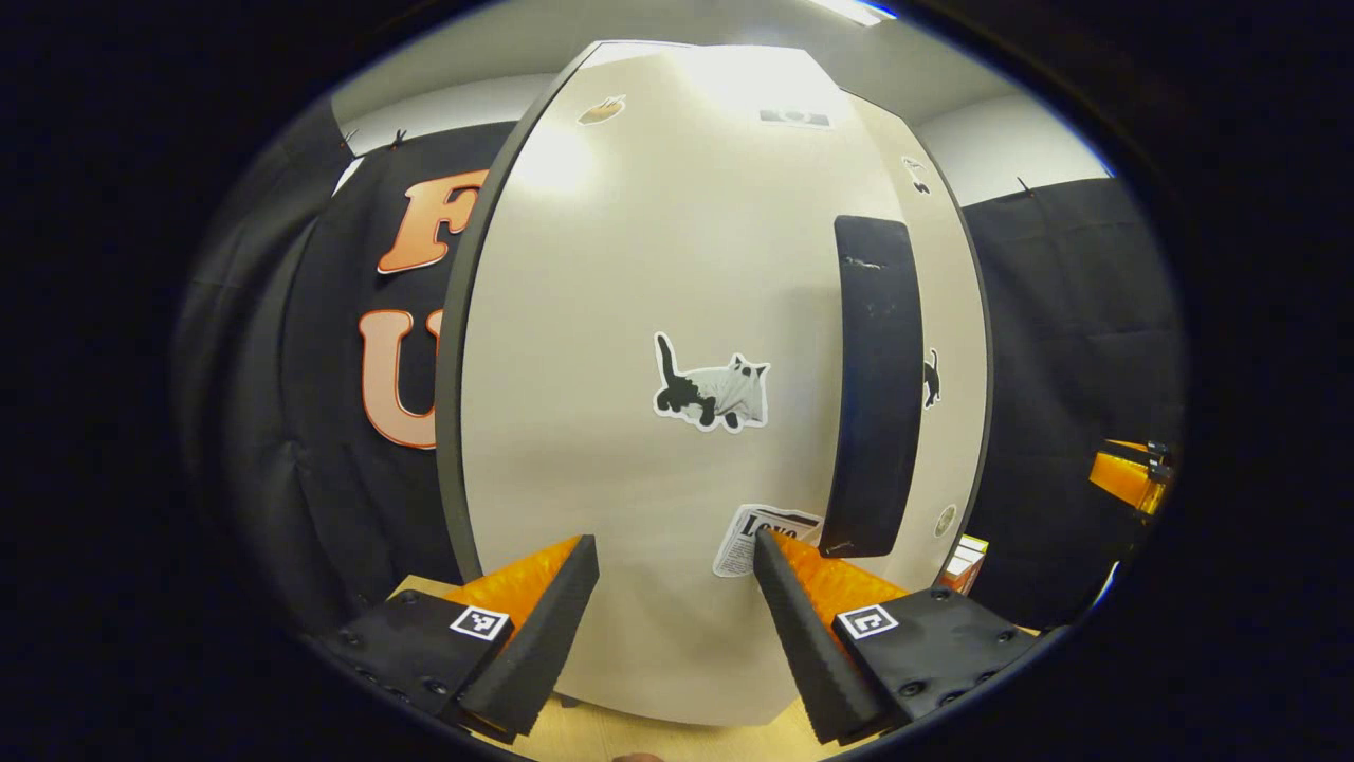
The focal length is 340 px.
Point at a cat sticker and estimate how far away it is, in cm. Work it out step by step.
Pixel: (712, 394)
Endpoints: (661, 376), (767, 405)
Size in the image = sqrt((767 - 661)**2 + (405 - 376)**2) = 110 px
Real size ~ 5.1 cm
Depth = focal length * real size / size in the image = 340 * 5.1 / 110 = 15.8 cm
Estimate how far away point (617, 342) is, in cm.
14.4
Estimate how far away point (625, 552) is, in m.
0.143
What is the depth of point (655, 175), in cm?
15.1
